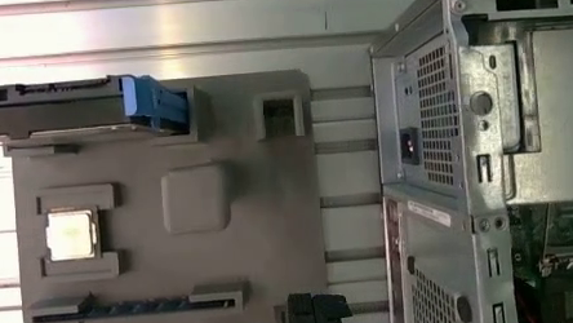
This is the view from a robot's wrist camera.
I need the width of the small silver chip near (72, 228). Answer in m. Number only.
0.036
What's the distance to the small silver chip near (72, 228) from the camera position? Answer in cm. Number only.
35.2
